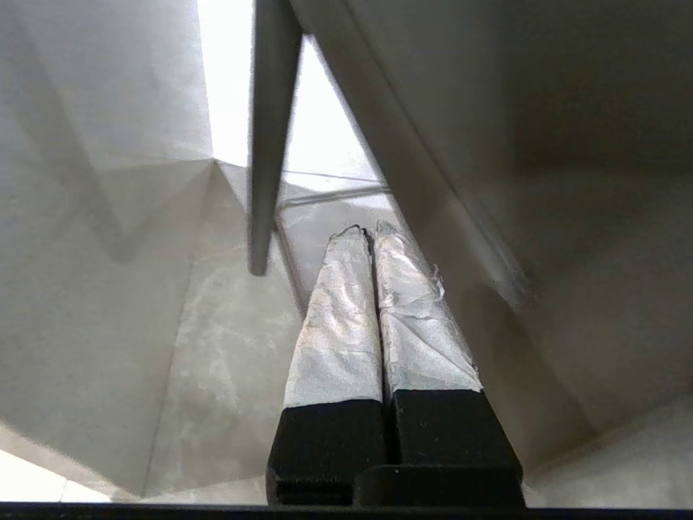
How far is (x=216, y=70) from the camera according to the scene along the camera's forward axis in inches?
29.11

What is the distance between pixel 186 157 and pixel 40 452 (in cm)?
45.0

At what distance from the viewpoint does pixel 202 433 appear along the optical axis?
0.608 metres

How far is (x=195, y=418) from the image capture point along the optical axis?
616 mm

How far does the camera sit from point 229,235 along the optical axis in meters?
0.783

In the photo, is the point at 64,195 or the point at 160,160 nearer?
the point at 64,195

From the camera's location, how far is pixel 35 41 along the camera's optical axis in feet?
0.887

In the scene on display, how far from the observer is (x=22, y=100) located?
0.262 meters

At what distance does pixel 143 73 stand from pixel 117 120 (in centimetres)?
8.3

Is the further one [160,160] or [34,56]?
[160,160]

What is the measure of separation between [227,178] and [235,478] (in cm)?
50.4

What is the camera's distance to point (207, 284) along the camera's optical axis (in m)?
0.727

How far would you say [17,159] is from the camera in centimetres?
26.2

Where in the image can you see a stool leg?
(271,136)

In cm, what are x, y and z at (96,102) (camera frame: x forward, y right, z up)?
(36.2, -19.7, 12.4)

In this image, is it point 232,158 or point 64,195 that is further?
point 232,158

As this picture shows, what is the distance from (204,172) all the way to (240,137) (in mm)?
129

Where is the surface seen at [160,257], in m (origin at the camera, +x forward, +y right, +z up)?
(0.574, -0.231, 0.003)
